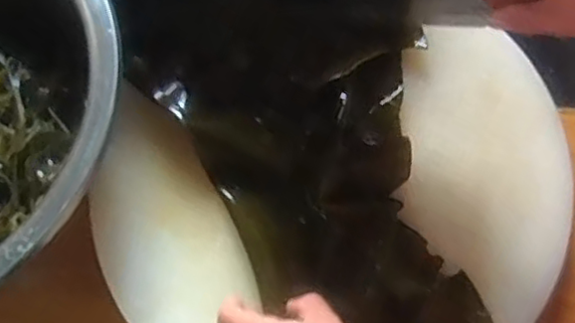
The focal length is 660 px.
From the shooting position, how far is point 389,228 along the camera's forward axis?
23.70 inches

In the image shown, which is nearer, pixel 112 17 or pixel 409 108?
pixel 112 17

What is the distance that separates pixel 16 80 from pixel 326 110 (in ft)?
1.006

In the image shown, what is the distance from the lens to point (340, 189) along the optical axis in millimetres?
595

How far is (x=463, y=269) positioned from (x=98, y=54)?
15.10 inches

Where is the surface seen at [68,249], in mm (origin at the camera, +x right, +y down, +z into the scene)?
(-205, 82, 635)

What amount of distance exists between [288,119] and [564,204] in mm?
278

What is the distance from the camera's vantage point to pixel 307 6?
26.49 inches

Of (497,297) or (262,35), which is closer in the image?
(497,297)

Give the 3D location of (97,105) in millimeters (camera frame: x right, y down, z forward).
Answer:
(-160, -48, 561)

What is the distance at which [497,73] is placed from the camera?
2.137 ft

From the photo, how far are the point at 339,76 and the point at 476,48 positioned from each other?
0.466ft

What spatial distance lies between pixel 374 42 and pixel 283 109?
0.384ft

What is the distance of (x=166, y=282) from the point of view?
2.055 feet

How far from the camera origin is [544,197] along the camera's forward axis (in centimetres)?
62.6

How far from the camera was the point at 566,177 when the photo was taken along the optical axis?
62.9cm

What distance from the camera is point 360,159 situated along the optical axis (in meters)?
0.613

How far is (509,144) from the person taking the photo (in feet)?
2.109

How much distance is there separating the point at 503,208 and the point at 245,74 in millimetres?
286

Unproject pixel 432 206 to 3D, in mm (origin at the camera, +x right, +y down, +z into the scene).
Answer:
(140, 43, 631)
